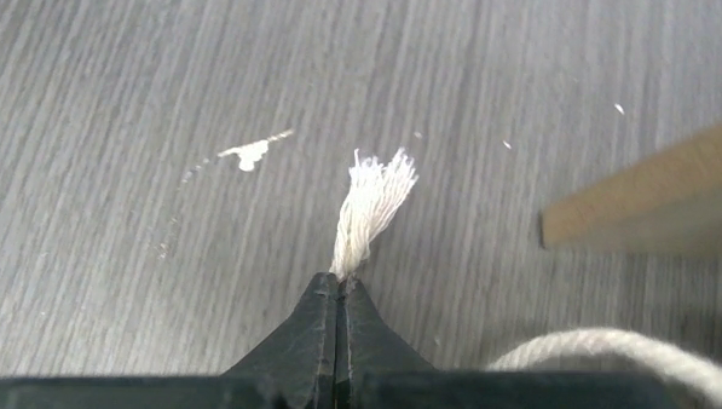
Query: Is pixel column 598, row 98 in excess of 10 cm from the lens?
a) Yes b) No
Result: a
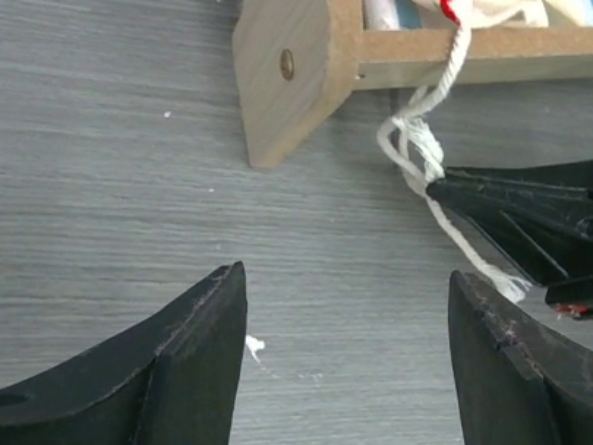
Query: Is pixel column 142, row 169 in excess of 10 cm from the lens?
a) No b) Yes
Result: b
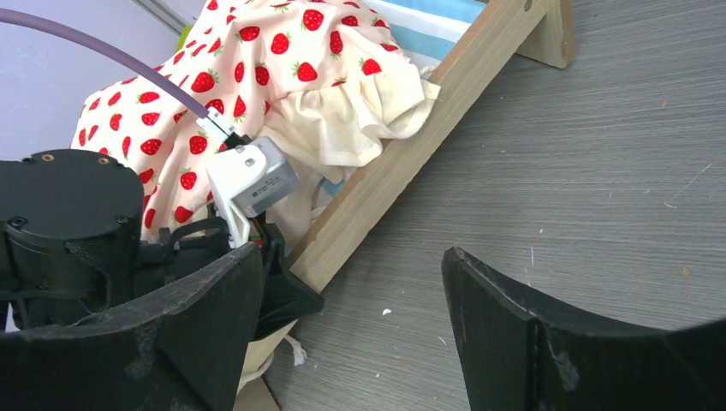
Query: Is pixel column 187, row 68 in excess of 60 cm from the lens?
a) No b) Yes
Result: a
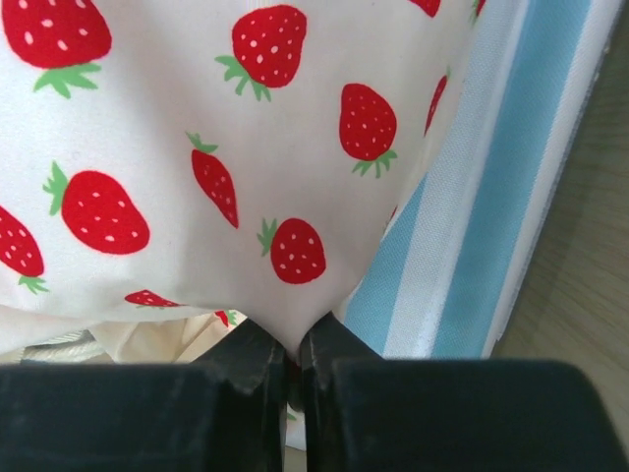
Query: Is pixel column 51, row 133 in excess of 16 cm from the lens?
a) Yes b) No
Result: b
